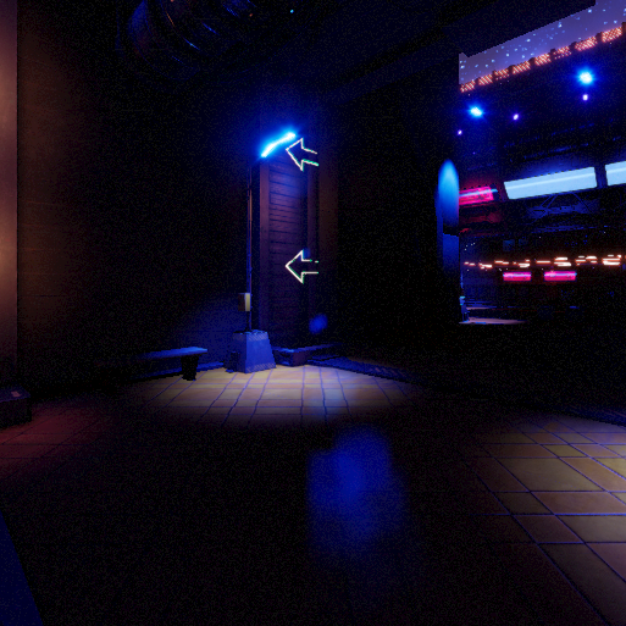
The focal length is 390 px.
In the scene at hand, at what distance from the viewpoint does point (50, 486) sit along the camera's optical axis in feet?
15.5

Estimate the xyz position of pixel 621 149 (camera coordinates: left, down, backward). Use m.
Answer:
(-15.68, -8.35, -19.40)

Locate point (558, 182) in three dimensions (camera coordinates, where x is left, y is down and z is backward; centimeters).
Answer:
(-1399, -750, -2191)

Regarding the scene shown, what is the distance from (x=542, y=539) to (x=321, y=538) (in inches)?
80.4

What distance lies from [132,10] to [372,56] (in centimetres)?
671

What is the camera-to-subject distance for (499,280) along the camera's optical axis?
126 feet

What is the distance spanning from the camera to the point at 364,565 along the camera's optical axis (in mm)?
3458

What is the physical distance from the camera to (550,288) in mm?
35705

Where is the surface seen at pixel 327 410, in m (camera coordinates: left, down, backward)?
(-0.27, 1.80, -7.47)

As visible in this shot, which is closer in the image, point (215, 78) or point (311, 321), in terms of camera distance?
point (215, 78)

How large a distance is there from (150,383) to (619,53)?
42224 millimetres

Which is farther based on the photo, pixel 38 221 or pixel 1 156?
pixel 38 221

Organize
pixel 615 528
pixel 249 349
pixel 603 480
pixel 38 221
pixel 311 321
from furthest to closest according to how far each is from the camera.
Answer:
1. pixel 311 321
2. pixel 249 349
3. pixel 38 221
4. pixel 603 480
5. pixel 615 528

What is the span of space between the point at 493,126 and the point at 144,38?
21.8 meters

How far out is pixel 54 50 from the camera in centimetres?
811

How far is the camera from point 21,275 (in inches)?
318

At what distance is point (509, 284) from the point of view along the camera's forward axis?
37838 mm

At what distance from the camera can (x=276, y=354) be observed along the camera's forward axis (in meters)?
11.6

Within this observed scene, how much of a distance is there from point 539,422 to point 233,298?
8.36 meters

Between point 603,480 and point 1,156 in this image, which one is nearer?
point 603,480

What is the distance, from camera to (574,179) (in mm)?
21383

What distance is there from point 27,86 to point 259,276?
7037 millimetres

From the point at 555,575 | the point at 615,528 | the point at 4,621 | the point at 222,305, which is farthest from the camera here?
the point at 222,305
